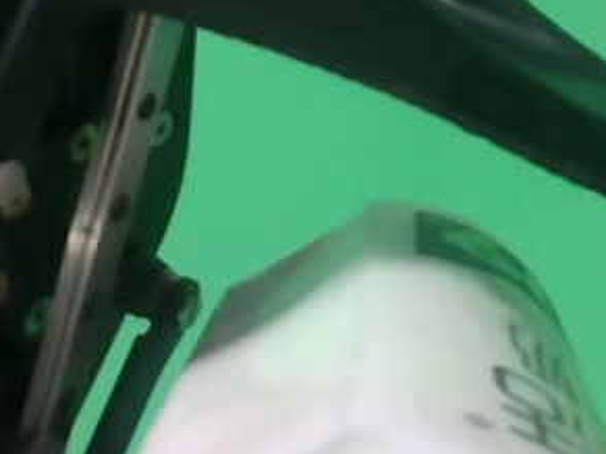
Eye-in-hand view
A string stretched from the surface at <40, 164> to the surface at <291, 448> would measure 6.9 centimetres.
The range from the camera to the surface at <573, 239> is 45.4 centimetres.
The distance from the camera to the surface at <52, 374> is 19.0 centimetres.
